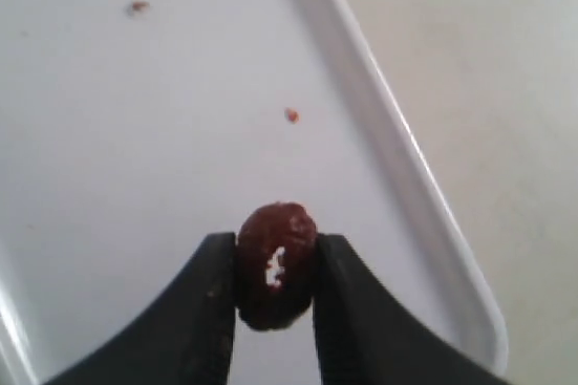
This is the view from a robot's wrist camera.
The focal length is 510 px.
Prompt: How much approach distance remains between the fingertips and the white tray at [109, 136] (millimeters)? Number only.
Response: 100

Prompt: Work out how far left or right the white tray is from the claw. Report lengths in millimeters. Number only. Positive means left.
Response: 70

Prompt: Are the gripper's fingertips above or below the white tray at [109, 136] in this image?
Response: below

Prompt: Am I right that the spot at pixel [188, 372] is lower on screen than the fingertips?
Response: yes

